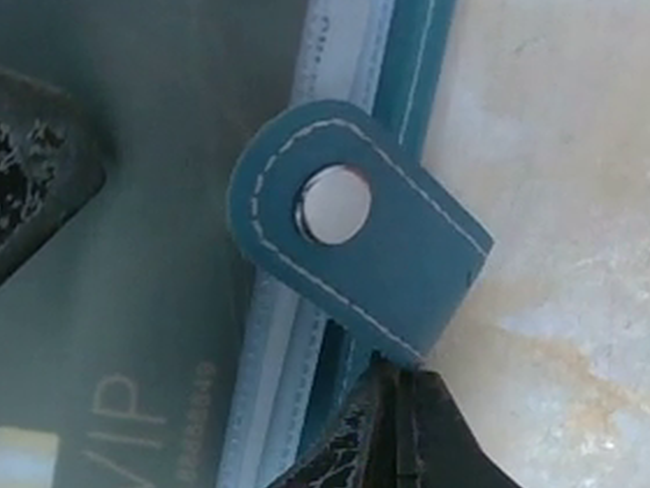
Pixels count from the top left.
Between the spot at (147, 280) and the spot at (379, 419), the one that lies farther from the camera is the spot at (147, 280).
